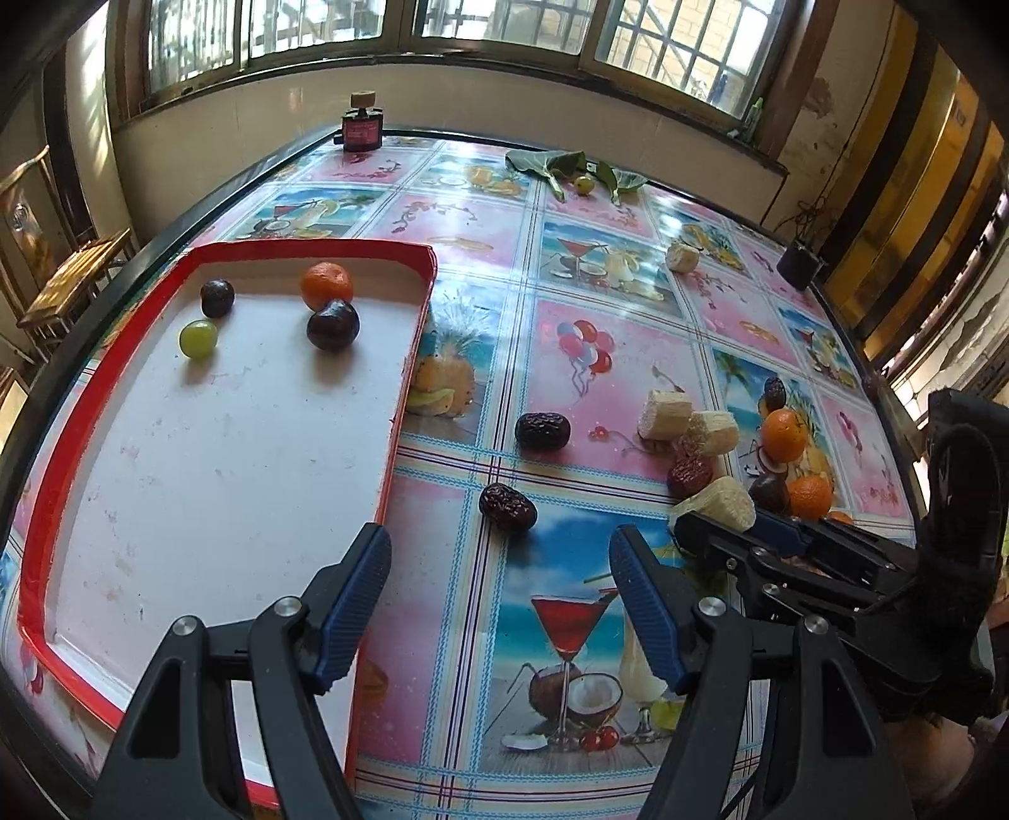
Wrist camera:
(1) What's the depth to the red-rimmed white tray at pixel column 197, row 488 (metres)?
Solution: 0.144 m or so.
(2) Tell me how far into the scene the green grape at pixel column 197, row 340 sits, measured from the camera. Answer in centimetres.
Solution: The depth is 16.9 cm.
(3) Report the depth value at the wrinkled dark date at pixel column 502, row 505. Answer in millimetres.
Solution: Around 157 mm.
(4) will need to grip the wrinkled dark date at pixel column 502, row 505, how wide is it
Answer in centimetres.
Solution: About 1.6 cm across.
